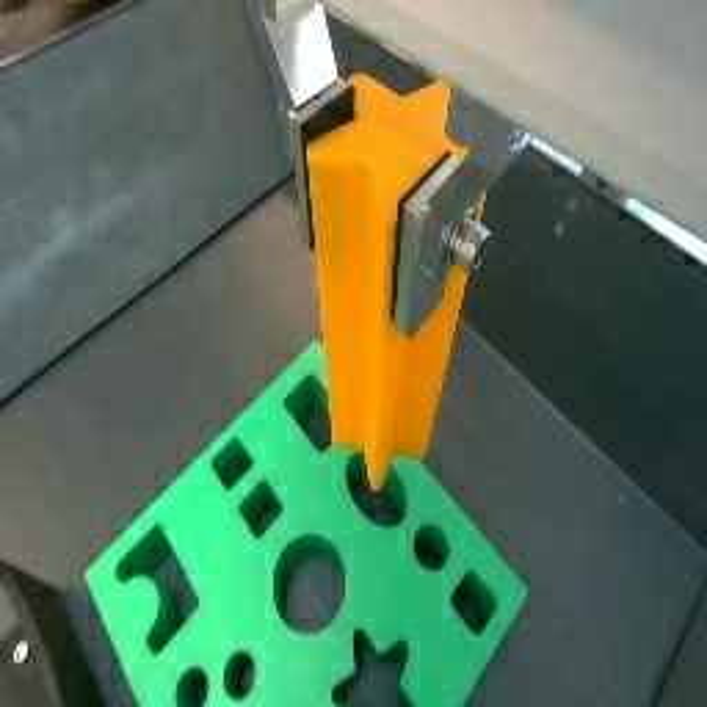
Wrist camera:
- How far is the surface at column 608, row 595 located from the surface at column 258, row 365? In centimetres, please. A rough figure will do. Answer in JSON.
- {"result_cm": 35}
- Give me the depth of the surface at column 324, row 608. In centimetres, please. A rough figure will do. Answer in JSON.
- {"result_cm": 35}
- Locate the green block and estimate the distance from the camera (centimetres). Answer in JSON.
- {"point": [167, 595], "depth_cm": 33}
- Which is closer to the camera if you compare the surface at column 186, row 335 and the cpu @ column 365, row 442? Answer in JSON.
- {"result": null}
